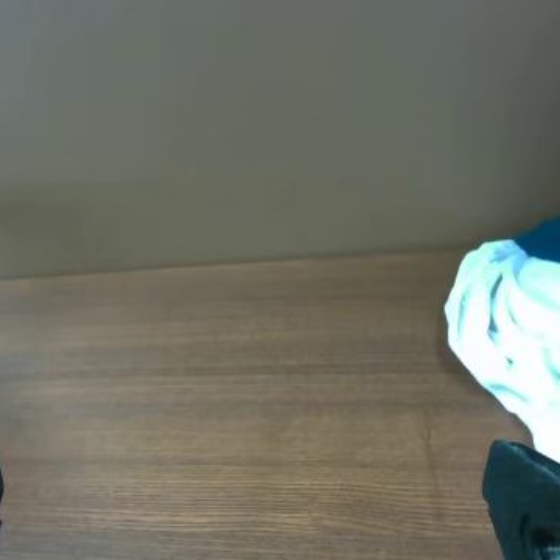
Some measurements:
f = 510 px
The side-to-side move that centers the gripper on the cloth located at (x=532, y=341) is 21 centimetres right.
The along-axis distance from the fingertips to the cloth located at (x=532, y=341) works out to 26 centimetres.
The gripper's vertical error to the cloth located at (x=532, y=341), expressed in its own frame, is 13 centimetres down.
